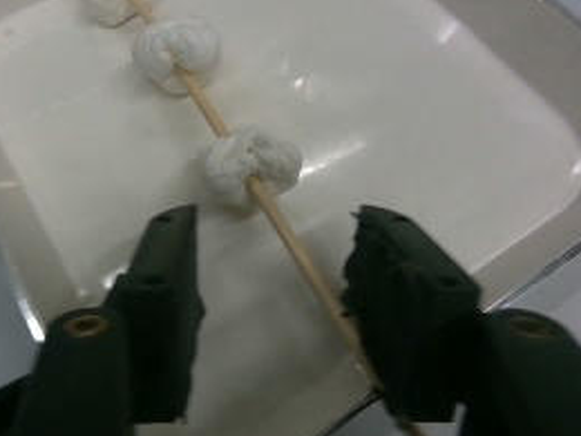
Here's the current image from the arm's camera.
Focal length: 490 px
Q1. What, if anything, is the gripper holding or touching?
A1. Possibly the thin stick's near end

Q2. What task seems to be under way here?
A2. The robot seems to be handling a skewer of soft white pieces at a tray.

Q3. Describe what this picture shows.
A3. A robot gripper with dark jaws is over a shiny pale tray, with a thin wooden stick running between the jaws and soft white lumps threaded along it.

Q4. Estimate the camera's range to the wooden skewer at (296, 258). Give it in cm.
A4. ~9.4 centimetres

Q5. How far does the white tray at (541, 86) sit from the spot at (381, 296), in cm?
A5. ~9.7 centimetres

